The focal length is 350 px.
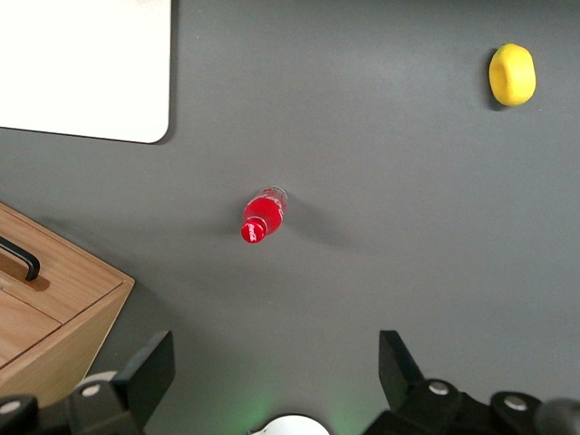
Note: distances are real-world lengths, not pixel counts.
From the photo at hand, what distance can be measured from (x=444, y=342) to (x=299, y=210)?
362 millimetres

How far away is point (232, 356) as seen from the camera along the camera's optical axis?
66.4 cm

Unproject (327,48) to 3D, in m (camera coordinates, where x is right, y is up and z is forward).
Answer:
(0.051, 0.258, 0.530)

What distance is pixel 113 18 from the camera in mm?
531

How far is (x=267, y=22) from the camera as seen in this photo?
1.722 feet

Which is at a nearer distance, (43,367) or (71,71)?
(43,367)

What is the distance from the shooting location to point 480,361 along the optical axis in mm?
642

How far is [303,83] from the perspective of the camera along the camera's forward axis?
0.543 meters

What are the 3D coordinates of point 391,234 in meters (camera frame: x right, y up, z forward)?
(0.166, -0.028, 0.593)

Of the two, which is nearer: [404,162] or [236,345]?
[404,162]

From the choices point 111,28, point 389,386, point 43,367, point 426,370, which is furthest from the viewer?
point 426,370

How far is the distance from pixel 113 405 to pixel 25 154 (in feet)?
2.166

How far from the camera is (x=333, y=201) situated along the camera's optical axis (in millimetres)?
584

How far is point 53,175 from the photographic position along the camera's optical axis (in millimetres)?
598

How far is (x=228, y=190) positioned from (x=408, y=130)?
12.09 inches

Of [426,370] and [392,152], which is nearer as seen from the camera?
[392,152]

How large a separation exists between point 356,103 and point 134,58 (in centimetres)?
35.5

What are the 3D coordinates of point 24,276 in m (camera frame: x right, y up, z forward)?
(-0.389, -0.085, 0.497)

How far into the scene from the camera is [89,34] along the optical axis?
53.9 cm

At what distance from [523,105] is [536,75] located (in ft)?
0.148

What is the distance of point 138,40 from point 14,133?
26.9 centimetres

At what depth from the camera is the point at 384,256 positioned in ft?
1.977

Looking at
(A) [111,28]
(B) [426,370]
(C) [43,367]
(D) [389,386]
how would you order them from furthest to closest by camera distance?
(B) [426,370]
(A) [111,28]
(C) [43,367]
(D) [389,386]
